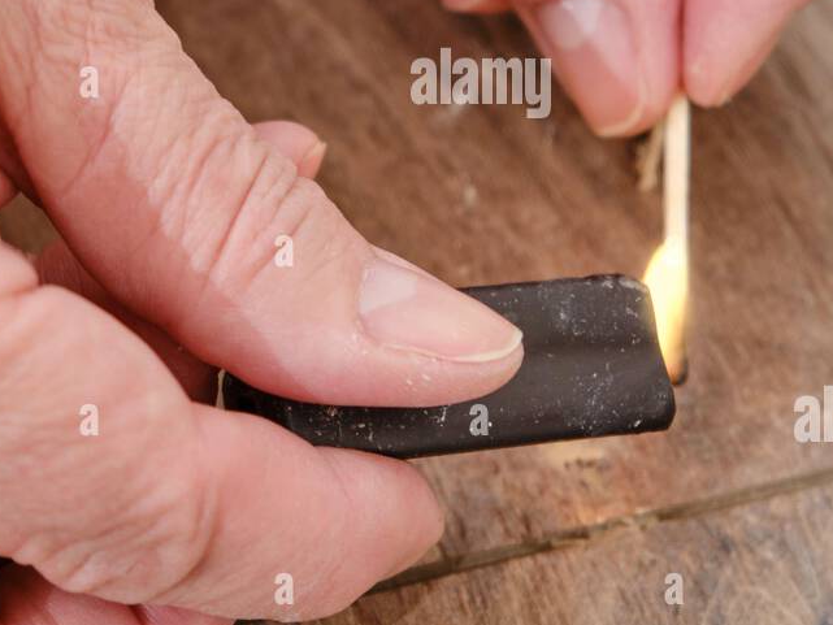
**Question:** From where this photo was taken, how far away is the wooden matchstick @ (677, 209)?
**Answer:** 28.9 cm

